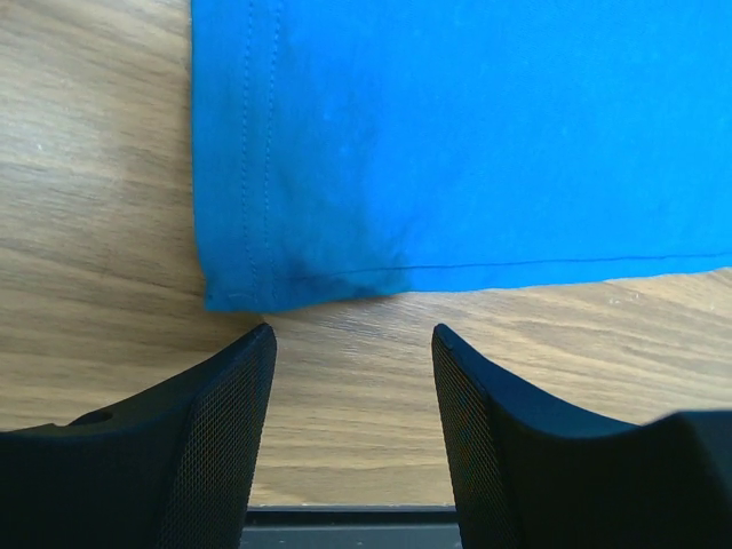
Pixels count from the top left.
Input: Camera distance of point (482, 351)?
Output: About 189 millimeters.
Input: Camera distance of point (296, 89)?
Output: About 120 millimeters.
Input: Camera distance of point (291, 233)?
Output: About 138 millimeters.
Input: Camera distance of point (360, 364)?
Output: About 172 millimeters.
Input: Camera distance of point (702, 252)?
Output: About 206 millimeters.
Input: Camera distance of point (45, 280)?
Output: About 122 millimeters.
